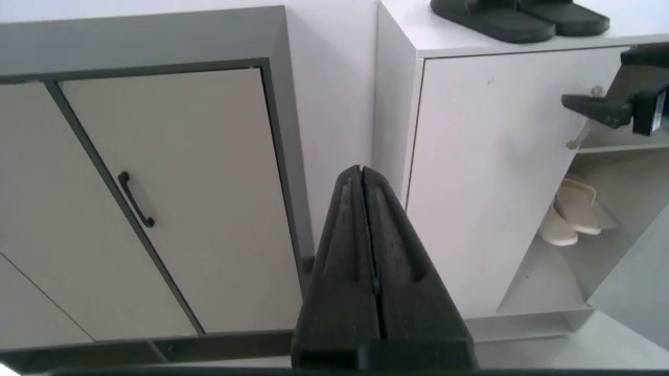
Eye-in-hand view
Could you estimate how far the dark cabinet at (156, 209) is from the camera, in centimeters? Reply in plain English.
Along the camera's viewing axis, the dark cabinet at (156, 209) is 48.5 cm out.
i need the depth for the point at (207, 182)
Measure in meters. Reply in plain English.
The point at (207, 182) lies at roughly 0.458 m from the camera.
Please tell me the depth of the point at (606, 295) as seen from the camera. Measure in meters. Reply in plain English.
The point at (606, 295) has a depth from the camera of 0.681 m.
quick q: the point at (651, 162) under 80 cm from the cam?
Yes.
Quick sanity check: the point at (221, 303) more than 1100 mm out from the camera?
No.
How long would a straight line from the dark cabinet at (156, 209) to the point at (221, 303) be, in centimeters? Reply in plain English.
The 3D distance between the dark cabinet at (156, 209) and the point at (221, 303) comes to 25.0 cm.
